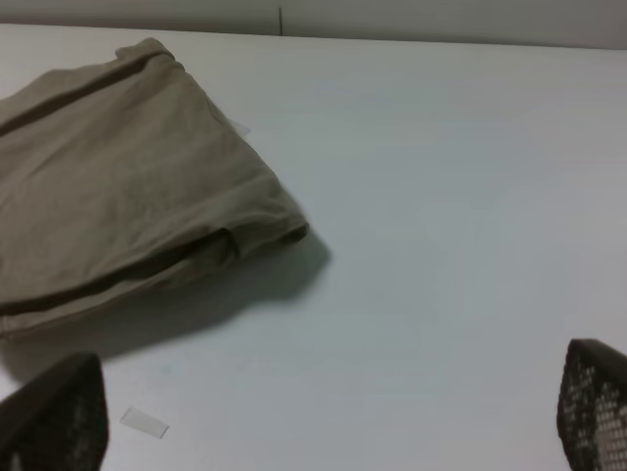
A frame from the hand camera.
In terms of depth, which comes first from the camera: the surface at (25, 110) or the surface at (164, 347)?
surface at (164, 347)
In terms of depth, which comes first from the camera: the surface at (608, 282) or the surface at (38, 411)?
surface at (38, 411)
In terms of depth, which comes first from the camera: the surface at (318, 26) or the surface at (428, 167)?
surface at (428, 167)
